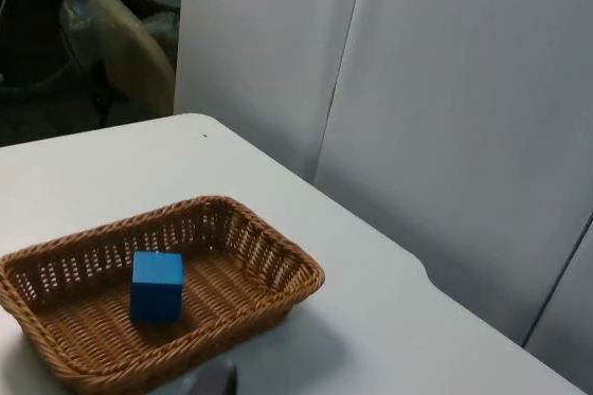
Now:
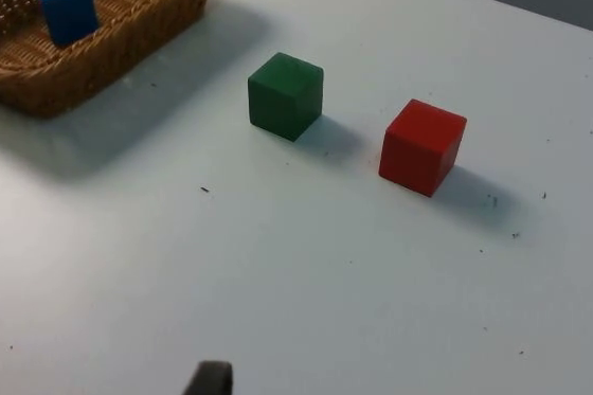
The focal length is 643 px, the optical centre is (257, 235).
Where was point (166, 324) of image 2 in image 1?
out of view
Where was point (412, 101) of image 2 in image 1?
out of view
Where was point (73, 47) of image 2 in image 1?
[146, 356]
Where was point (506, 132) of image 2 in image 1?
out of view
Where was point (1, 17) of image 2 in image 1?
[89, 275]
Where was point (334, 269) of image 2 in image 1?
out of view
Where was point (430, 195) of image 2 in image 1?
out of view
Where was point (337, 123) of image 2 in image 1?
out of view
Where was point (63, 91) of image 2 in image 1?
[119, 391]
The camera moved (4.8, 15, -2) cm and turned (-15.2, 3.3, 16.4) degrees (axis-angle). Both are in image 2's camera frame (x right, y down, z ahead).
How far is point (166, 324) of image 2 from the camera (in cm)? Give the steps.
Match in image 1: out of view, so can't triangulate
Estimated depth ≈ 46.0 cm
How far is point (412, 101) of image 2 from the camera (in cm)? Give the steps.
Match in image 1: out of view, so can't triangulate
Estimated depth ≈ 54.1 cm
